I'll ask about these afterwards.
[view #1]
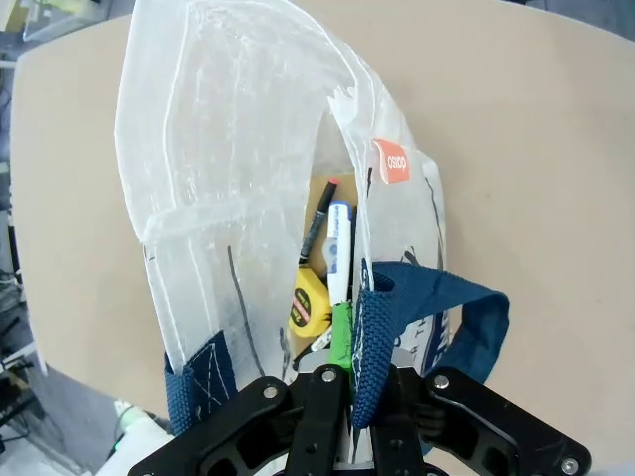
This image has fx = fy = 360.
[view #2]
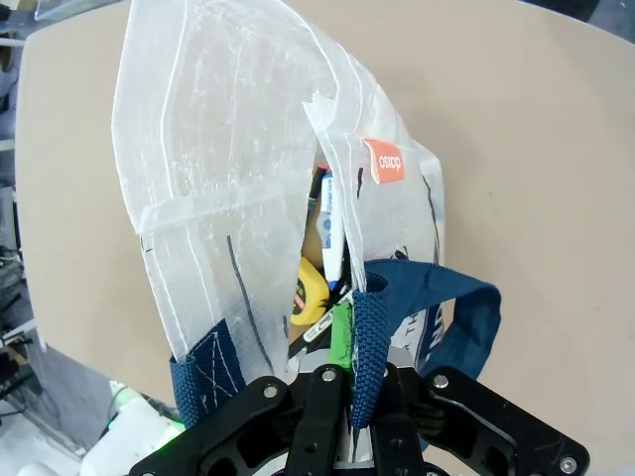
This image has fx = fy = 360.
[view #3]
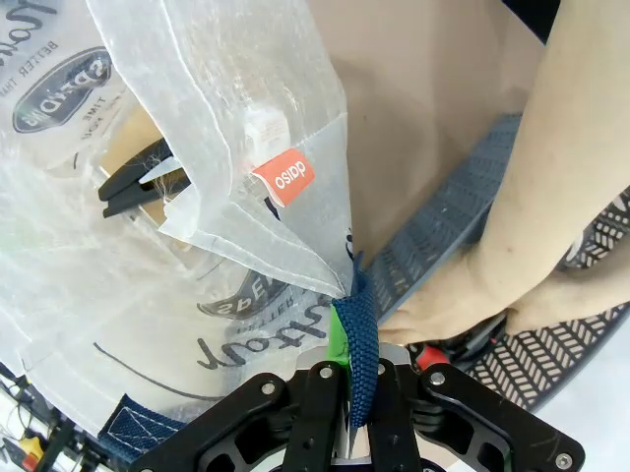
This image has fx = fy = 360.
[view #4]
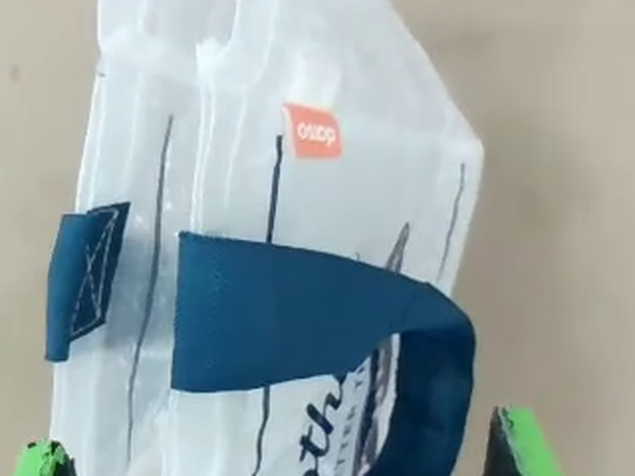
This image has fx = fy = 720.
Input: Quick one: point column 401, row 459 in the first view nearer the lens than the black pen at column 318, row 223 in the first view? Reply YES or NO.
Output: YES.
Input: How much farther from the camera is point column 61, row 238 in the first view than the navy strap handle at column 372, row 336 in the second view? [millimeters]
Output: 340 mm.
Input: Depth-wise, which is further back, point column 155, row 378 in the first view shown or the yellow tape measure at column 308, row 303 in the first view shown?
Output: Point column 155, row 378 in the first view shown.
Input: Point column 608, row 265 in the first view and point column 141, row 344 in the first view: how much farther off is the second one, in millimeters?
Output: 142 mm.
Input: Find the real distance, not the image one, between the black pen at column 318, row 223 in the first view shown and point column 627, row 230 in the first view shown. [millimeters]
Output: 336 mm.
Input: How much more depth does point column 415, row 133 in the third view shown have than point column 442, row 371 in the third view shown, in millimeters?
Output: 230 mm.
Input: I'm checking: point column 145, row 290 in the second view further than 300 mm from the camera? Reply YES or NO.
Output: YES.
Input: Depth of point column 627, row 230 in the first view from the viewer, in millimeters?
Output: 285 mm.
